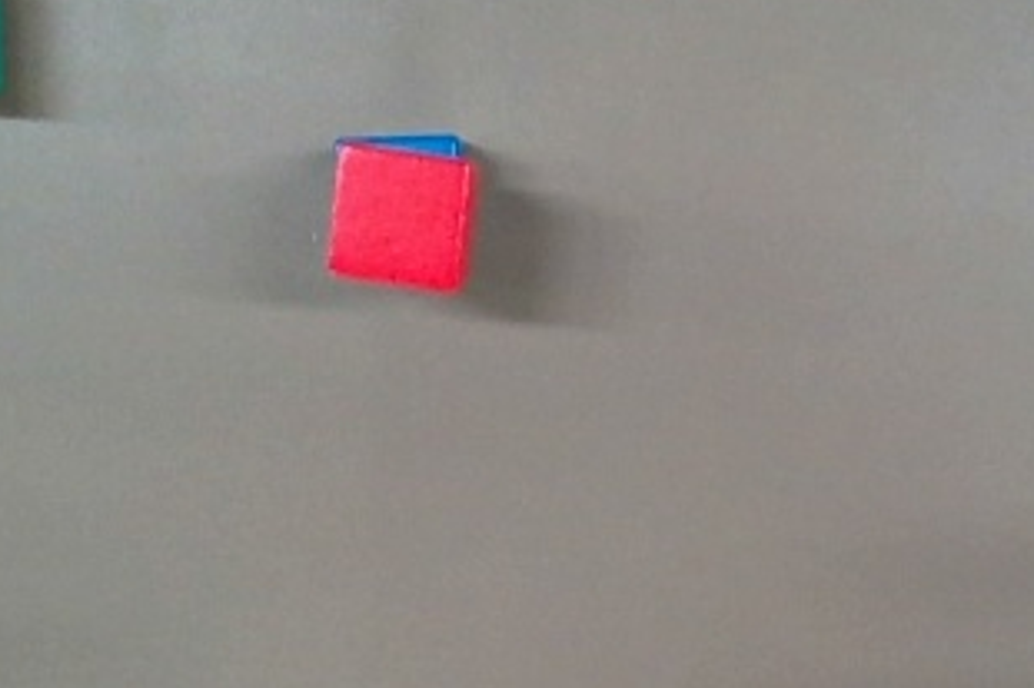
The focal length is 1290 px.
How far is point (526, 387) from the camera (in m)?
0.591
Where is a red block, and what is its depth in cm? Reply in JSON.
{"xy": [400, 201], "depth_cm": 48.3}
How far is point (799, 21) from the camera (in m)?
0.563
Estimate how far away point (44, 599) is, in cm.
59.9
